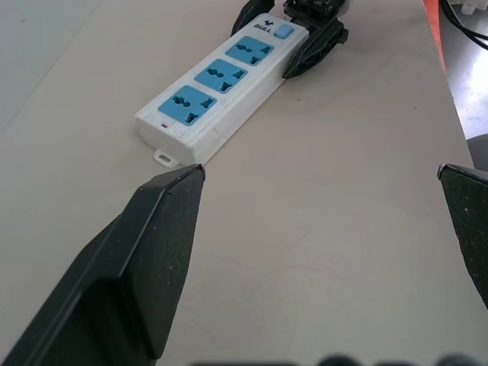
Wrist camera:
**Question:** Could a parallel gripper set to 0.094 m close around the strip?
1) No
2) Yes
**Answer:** 2

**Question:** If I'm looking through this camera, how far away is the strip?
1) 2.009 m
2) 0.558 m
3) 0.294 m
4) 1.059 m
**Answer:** 3

